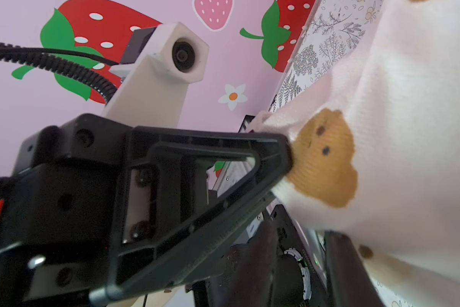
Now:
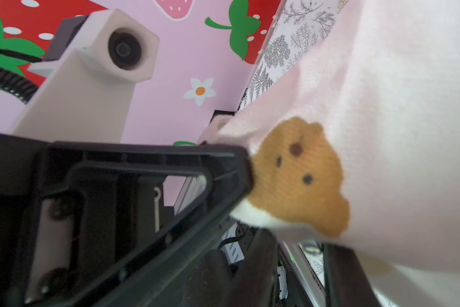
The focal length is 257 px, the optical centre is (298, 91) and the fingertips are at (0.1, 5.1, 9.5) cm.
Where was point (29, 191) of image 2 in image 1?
[121, 162]
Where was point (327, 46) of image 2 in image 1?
[354, 55]
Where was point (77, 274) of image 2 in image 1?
[155, 228]
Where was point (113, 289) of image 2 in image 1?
[185, 238]
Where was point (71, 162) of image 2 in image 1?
[150, 142]
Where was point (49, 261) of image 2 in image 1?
[137, 216]
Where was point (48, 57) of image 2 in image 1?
[125, 61]
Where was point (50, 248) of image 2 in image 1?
[137, 206]
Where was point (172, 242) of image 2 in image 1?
[228, 207]
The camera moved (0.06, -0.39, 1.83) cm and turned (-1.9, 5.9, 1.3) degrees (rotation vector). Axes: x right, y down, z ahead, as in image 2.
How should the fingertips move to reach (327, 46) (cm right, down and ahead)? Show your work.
In image 1: (354, 55)
Lens distortion: small
Corrected for the turn = (354, 55) rotated by (1.9, -5.9, -1.3) degrees = (326, 46)
Parallax in x = 326 − 327 = -1 px, too small to triangulate
Depth by eye ≈ 8.3 cm
Right of the camera ≈ 0.9 cm
Down from the camera ≈ -1.3 cm
Offset = (right, down, depth) − fingertips = (0.9, -1.3, 8.3) − (0.1, 5.1, 9.5) = (0.8, -6.4, -1.2) cm
If I closed now, would that point be between the fingertips? no
